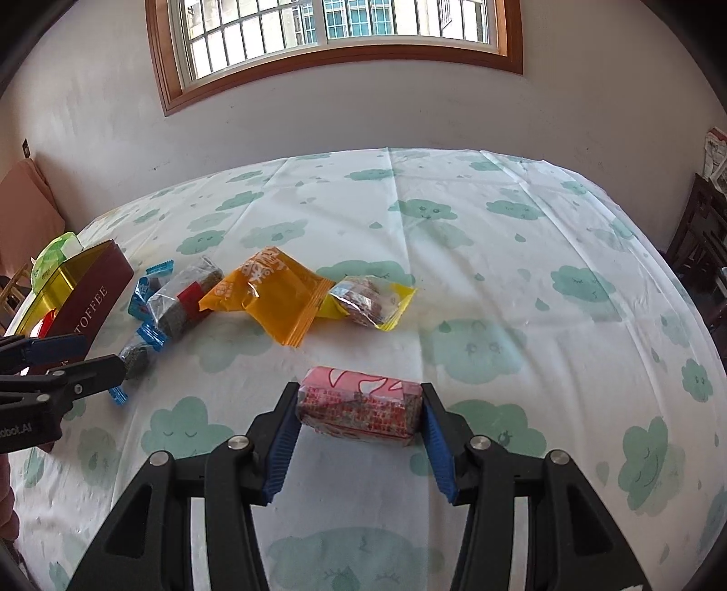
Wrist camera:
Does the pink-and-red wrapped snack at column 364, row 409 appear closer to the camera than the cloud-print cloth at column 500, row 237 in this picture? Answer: Yes.
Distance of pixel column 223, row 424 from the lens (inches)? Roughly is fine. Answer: Roughly 5 in.
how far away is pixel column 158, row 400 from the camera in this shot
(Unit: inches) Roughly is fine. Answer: It's about 5 in away.
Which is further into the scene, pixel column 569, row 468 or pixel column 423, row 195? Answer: Pixel column 423, row 195 lies farther out.
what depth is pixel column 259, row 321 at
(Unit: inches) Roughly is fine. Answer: Looks like 6 in.
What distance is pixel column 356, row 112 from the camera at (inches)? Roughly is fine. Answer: 34 in or so.
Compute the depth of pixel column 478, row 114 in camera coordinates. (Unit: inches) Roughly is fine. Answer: 31 in, roughly.
